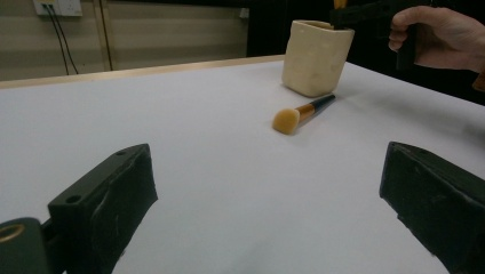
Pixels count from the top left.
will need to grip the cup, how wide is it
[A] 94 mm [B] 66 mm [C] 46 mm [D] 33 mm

A

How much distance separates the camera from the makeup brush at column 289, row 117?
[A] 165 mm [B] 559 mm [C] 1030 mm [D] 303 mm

D

